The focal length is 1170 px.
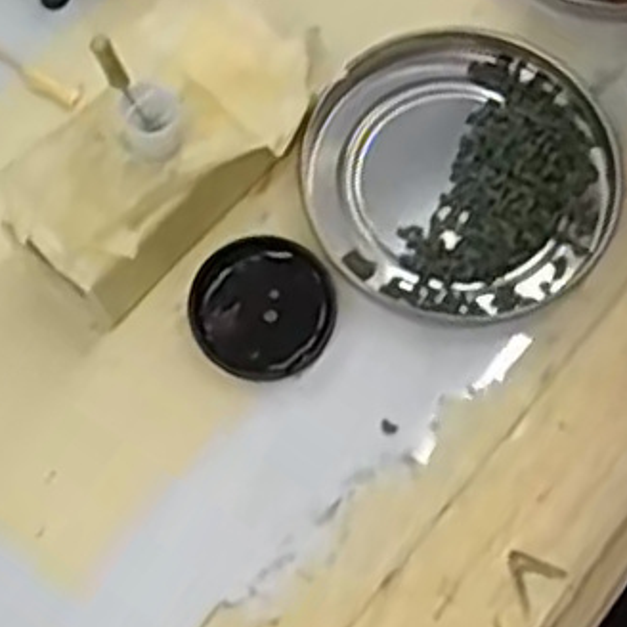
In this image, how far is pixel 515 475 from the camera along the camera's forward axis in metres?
0.285

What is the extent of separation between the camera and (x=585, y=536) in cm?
28.2

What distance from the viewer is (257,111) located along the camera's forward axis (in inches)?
10.86

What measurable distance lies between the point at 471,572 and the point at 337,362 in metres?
0.058

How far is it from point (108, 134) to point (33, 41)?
61mm

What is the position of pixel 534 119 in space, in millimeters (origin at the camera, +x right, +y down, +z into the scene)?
(58, -51, 306)

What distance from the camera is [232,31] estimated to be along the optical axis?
281mm

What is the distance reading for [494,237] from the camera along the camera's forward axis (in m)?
0.296

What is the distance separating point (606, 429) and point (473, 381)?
0.033 meters

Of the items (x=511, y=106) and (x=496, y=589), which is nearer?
(x=496, y=589)

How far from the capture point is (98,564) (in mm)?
281

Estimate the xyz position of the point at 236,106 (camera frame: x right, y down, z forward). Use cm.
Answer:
(-1.8, -5.0, 27.7)

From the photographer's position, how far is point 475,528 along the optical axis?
282 mm

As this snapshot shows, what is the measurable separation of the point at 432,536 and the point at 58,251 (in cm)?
10.9

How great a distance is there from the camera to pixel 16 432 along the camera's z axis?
0.288 m

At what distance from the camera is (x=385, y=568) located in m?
0.280

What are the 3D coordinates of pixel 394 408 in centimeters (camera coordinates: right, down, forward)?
(2.0, 2.3, 29.0)

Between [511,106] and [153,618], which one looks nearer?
[153,618]

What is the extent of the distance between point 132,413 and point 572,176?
0.126 meters

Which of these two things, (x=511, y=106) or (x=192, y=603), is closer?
(x=192, y=603)

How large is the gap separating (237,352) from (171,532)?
1.79 inches
